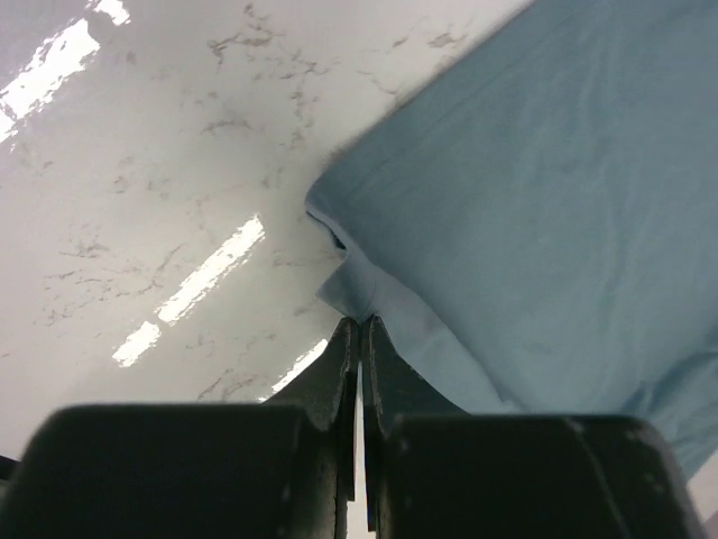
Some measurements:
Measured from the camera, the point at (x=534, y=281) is 0.29 m away.
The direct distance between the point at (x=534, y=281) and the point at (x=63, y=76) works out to 0.27 m.
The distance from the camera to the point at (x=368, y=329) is 0.12 m.
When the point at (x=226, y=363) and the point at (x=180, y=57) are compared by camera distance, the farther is the point at (x=226, y=363).
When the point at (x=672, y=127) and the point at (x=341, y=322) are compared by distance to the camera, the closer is the point at (x=341, y=322).
